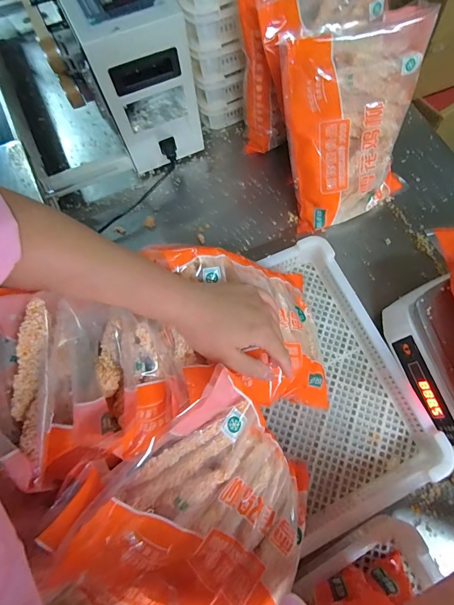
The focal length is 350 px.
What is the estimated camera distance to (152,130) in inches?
23.70

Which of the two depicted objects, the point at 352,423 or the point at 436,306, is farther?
the point at 352,423

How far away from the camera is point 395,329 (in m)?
0.528

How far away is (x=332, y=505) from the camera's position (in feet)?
1.652

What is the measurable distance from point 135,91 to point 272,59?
0.689ft

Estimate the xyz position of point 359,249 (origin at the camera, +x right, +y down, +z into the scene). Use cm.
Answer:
(25.1, -10.1, 63.2)

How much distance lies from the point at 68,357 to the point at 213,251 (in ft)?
0.635

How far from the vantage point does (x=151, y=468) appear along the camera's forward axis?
35.3 centimetres

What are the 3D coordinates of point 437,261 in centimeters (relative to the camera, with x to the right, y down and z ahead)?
(38.5, -7.6, 60.5)

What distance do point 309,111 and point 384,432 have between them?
492 mm

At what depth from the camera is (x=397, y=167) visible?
671 mm

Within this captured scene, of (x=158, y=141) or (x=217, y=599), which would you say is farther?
(x=158, y=141)

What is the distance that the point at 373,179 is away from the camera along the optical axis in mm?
562

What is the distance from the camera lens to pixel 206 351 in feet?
1.165

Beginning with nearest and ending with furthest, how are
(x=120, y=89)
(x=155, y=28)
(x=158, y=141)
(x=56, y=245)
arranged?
(x=56, y=245) < (x=155, y=28) < (x=120, y=89) < (x=158, y=141)

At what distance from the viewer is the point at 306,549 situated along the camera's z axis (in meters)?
0.456

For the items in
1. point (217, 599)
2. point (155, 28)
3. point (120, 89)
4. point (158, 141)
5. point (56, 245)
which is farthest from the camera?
point (158, 141)

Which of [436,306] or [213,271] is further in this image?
[436,306]

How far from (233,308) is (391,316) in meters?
0.307

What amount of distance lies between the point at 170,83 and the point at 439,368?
0.580 meters

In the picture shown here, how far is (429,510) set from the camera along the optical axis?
504mm

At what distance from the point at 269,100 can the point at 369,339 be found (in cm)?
44.1

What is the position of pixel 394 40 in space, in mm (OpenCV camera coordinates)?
(229, -358, 441)
